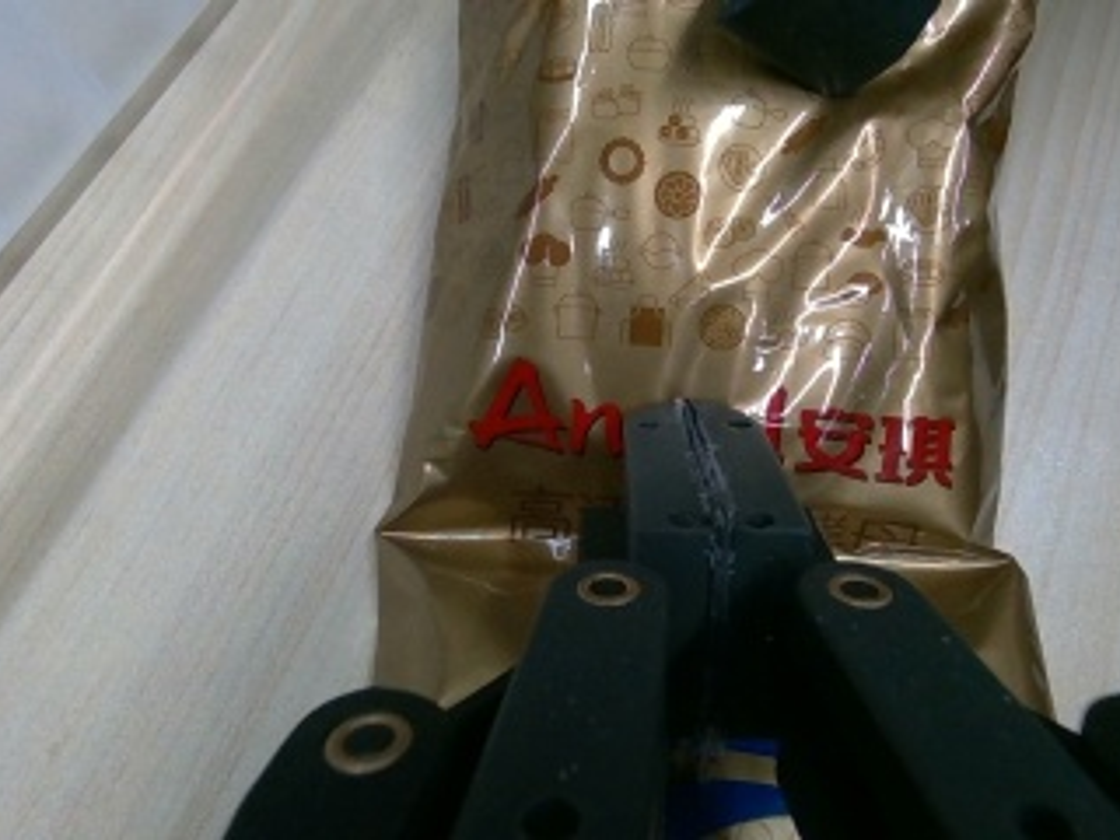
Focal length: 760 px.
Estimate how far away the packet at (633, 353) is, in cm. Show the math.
Physical size ~ 7.4 cm
Edges: (421, 353), (1002, 353)
Size in the image = 1002 - 421 = 581 px
Distance = focal length * physical size / size in the image = 760 * 7.4 / 581 = 9.7 cm
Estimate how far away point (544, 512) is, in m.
0.09
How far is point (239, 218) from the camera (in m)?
0.13
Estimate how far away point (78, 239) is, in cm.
12.5
